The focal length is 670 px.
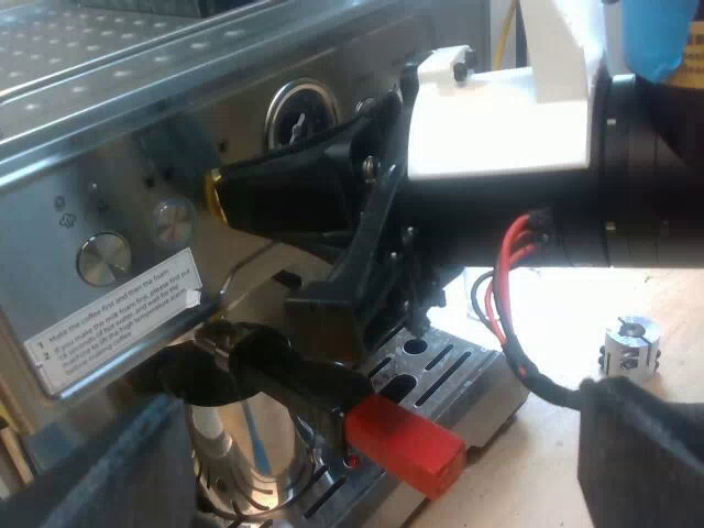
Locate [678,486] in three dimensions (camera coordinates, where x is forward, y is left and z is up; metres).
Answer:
(0.085, -0.040, -0.026)

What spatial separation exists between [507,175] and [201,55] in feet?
0.432

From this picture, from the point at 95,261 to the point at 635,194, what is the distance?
178 mm

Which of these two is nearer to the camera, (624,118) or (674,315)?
(624,118)

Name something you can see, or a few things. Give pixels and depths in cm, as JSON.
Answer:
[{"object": "drip tray", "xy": [446, 369], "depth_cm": 48.7}, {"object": "espresso machine", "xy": [131, 131], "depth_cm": 23.4}, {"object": "small metal collar", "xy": [633, 347], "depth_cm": 51.2}]

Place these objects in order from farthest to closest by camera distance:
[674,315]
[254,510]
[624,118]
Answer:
[674,315], [254,510], [624,118]

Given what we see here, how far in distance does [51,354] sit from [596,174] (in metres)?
0.189

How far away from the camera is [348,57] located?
0.302 metres

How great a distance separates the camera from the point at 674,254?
19.8cm

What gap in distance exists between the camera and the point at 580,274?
25.89 inches

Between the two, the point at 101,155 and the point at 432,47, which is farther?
the point at 432,47

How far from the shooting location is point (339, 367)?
0.291m

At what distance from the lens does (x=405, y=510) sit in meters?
0.423

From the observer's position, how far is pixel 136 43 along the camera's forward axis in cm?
29.0

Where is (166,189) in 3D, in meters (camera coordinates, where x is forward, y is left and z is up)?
(0.250, 0.073, 0.034)

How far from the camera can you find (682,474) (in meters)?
0.084

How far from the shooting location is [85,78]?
24.0 centimetres

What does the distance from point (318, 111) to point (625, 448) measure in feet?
0.755
